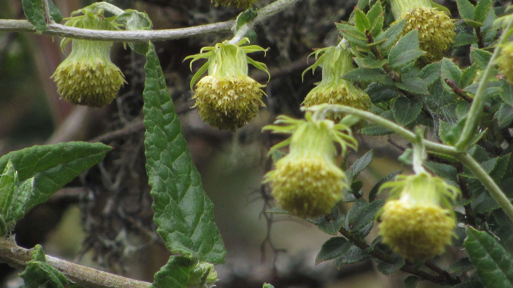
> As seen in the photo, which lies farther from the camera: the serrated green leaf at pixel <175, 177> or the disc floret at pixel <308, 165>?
The serrated green leaf is the more distant one.
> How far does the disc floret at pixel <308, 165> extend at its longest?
Best guess, 2.0 centimeters.
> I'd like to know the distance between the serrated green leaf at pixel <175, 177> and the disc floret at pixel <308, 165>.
They're about 4.2 centimeters apart.
